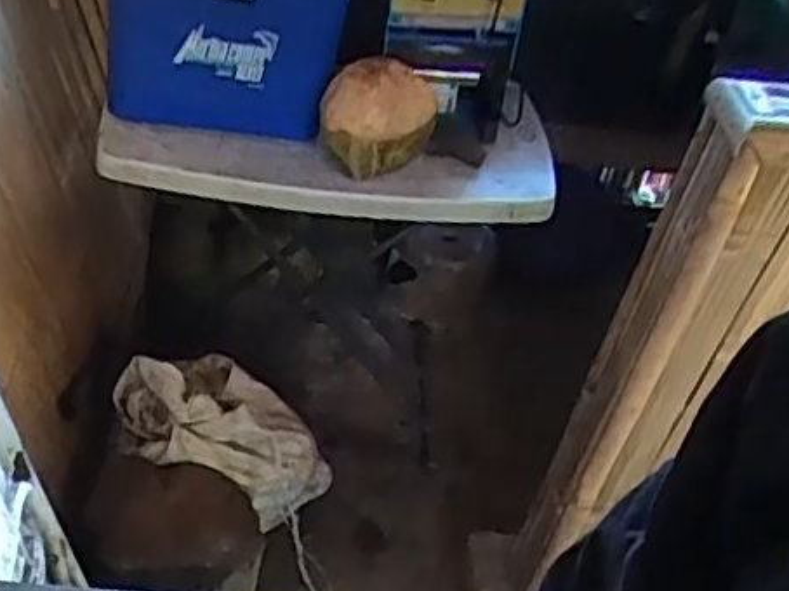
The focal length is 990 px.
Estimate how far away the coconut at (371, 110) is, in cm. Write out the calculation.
Edges: (371, 57), (371, 179)
Physical span ≈ 18.3 cm
Span in the image = 179 − 57 = 122 px
Distance from the camera = focal length × physical span ÷ span in the image = 990 × 18.3 ÷ 122 = 148.5 cm
